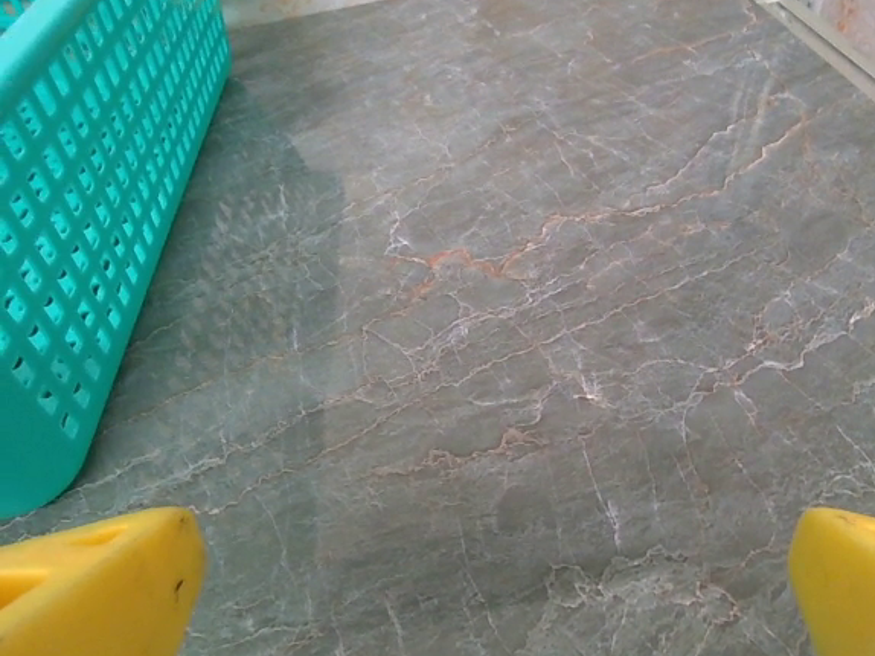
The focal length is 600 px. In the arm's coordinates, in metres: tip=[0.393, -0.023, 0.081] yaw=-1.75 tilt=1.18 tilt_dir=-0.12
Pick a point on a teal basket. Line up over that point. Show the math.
Teal basket: at (113, 40)
Spot straight below the gripper: (531, 640)
Error right in the image ≈ -0.130 m
Error up in the image ≈ 0.168 m
Image right, in the arm's axes = (cos(yaw), sin(yaw)) = (cos(-1.75), sin(-1.75)) = (-0.178, -0.984)
Image up, in the arm's axes = (-sin(yaw), cos(yaw)) = (0.984, -0.178)
Move = error right · image right + error up · image up = -0.130 · (-0.178, -0.984) + 0.168 · (0.984, -0.178) = (0.188, 0.098) m
Target = tip + move = (0.393, -0.023) + (0.188, 0.098) = (0.581, 0.075) m
Length of the move = √(0.188² + 0.098²) = 0.212 m
Lined up before the move (within 0.02 m)? 0.212 ≥ 0.02, so no
